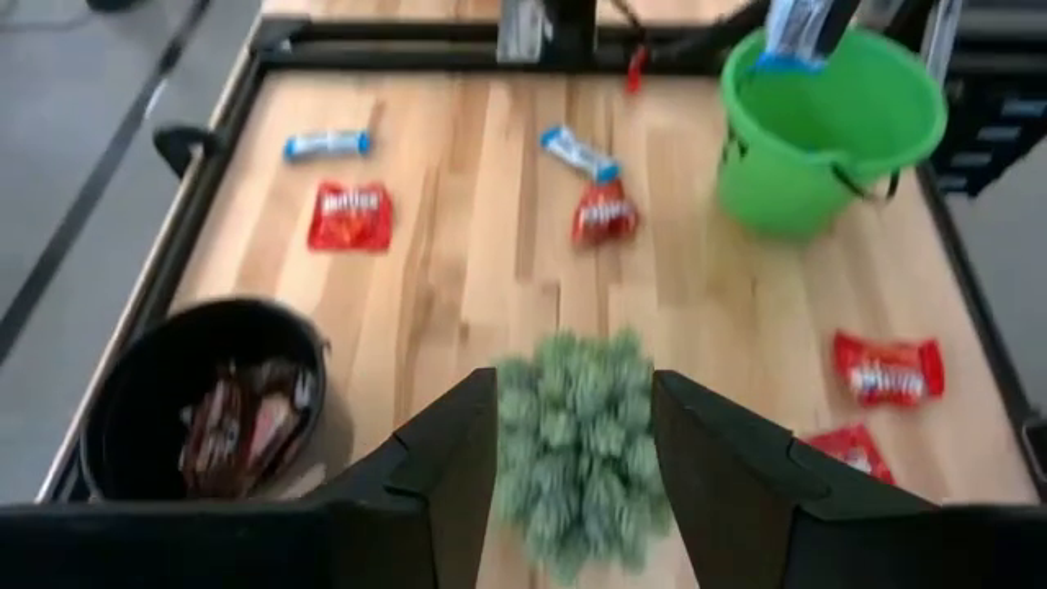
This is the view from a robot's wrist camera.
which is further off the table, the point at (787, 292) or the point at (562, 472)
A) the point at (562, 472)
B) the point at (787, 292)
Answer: A
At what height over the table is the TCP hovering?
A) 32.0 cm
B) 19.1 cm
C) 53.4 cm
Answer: A
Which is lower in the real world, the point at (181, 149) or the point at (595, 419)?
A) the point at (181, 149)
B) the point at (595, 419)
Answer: A
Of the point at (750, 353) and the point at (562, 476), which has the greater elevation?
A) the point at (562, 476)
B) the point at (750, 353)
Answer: A
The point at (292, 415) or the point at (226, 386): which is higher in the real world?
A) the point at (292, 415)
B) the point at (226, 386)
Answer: B
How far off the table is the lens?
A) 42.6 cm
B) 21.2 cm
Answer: A
